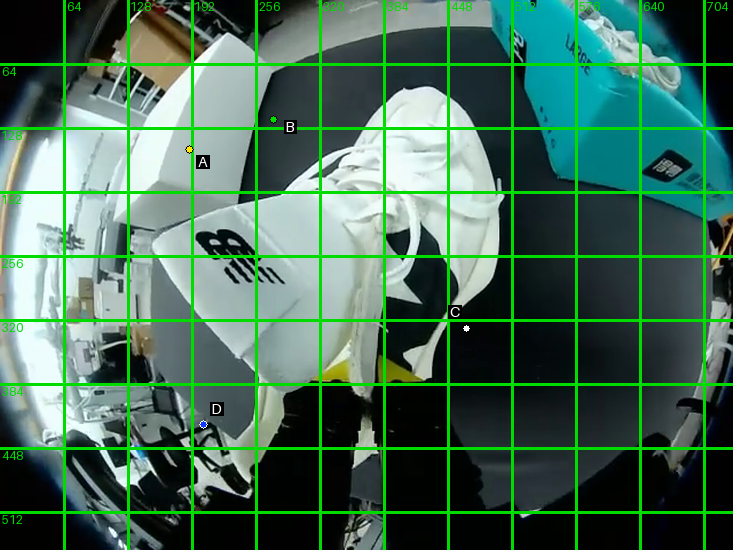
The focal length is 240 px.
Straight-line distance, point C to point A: 0.379 meters.
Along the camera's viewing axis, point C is 0.202 meters out.
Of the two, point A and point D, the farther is point D.
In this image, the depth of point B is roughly 0.314 meters.
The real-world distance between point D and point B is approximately 2.062 meters.
